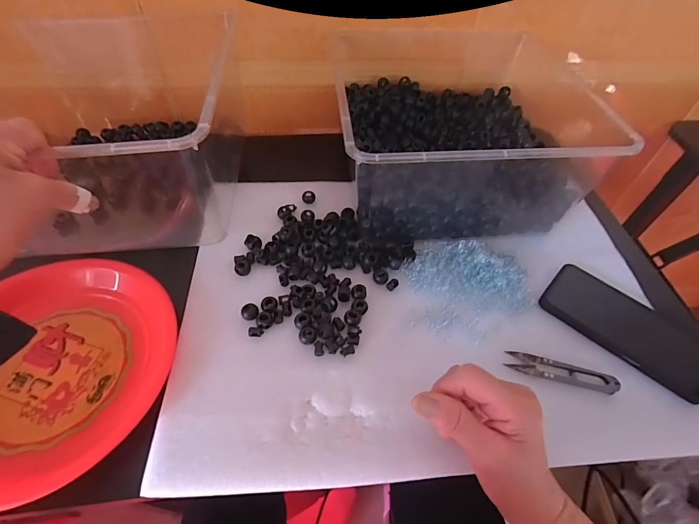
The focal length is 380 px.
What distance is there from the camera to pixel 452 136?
0.539m

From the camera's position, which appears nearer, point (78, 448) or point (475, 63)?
point (78, 448)

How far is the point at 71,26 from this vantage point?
49.3 centimetres

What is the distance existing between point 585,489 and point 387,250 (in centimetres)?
37.7

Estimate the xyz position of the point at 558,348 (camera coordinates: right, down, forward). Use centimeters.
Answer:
(21.9, 9.0, 39.4)

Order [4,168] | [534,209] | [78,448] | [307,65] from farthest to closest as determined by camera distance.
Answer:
1. [307,65]
2. [534,209]
3. [78,448]
4. [4,168]

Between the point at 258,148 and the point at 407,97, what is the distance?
0.245m

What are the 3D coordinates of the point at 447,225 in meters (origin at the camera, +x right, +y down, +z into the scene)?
(0.117, -0.043, 0.449)

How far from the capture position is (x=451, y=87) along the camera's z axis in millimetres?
603

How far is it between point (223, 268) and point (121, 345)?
126 millimetres

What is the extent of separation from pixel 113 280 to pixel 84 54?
36.3 centimetres

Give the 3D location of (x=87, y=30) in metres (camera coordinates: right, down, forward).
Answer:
(-0.348, -0.308, 0.498)

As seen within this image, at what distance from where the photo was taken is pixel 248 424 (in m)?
0.335

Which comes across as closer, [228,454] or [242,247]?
[228,454]

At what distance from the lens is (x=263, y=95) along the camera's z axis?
1.885ft

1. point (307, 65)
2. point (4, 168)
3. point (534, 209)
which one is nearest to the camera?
point (4, 168)

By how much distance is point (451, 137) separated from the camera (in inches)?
21.21

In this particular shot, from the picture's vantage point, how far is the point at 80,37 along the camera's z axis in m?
0.503

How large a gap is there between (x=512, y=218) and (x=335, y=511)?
79.9 cm

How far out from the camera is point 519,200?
0.425 m

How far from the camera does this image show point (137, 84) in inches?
21.61

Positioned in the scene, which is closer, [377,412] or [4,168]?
[4,168]

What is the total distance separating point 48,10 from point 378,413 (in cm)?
62.9
